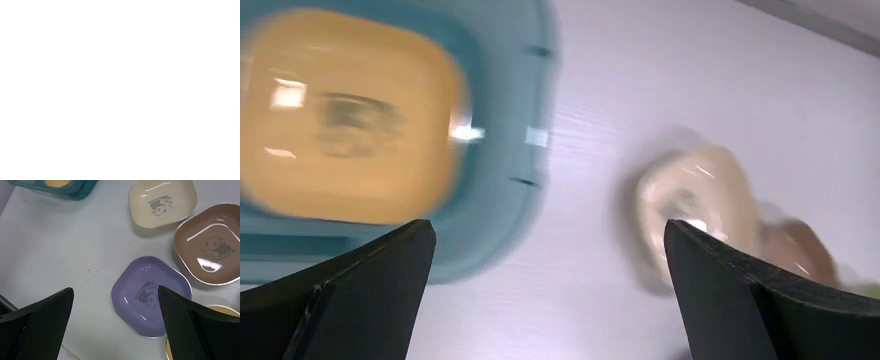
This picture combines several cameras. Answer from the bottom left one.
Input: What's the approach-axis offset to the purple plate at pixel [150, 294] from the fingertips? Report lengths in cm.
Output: 8.8 cm
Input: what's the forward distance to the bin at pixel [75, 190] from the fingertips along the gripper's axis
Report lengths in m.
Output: 0.360 m
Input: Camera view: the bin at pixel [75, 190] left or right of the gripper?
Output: Left
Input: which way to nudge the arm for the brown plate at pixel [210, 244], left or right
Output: Right
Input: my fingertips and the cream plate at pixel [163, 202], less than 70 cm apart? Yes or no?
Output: Yes
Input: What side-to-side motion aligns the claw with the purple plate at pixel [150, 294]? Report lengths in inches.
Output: Right 2.8 in
